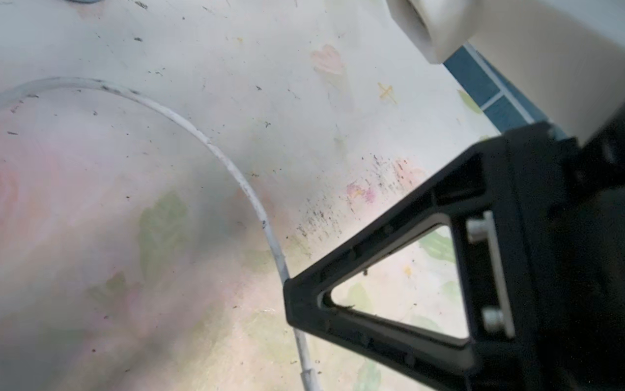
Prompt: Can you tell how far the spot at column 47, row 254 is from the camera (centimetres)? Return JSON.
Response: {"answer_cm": 15.8}

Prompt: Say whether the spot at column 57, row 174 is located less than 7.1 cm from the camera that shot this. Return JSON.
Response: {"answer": false}

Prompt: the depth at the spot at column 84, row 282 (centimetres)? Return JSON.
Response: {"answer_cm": 16.0}

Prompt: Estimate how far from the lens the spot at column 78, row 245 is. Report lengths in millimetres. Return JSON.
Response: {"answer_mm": 166}

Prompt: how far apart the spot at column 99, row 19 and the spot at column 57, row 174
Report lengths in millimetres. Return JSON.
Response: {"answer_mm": 112}

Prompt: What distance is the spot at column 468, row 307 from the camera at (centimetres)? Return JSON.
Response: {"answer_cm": 7.7}

